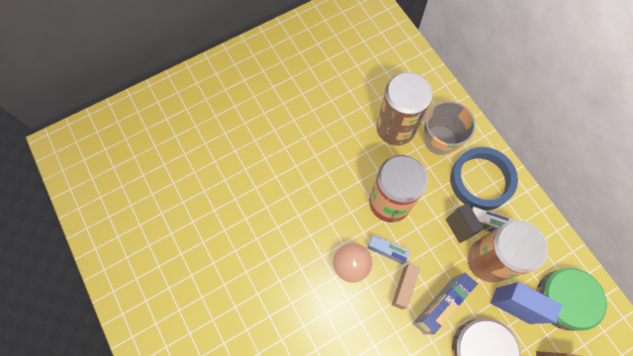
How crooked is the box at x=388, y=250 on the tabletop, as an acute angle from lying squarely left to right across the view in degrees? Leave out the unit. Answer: 25
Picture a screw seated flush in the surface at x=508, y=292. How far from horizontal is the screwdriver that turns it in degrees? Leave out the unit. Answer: 1
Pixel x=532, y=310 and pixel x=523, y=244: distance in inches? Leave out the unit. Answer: 3
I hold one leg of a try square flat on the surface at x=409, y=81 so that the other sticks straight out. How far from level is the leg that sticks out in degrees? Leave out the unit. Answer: 90
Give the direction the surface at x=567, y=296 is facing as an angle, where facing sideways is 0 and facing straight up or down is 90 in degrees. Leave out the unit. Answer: 90
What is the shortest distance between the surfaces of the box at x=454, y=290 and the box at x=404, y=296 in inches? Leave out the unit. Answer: 1
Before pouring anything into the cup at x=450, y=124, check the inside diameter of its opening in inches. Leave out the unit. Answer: 3
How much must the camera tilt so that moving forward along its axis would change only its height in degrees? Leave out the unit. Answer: 19
